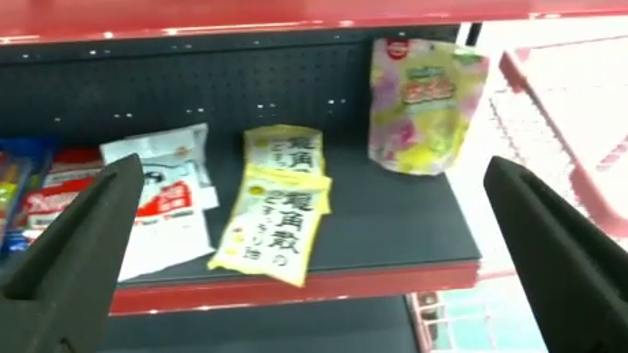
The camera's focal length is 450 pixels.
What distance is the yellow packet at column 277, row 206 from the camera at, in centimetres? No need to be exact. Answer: 66 cm
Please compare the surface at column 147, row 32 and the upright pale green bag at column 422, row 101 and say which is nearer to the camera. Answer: The surface at column 147, row 32
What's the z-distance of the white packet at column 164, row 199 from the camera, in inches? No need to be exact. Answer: 25 in
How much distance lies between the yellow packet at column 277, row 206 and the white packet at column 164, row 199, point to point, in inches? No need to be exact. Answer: 6 in
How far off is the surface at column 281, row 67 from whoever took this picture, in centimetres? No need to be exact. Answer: 71 cm
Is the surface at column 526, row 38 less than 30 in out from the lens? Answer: Yep
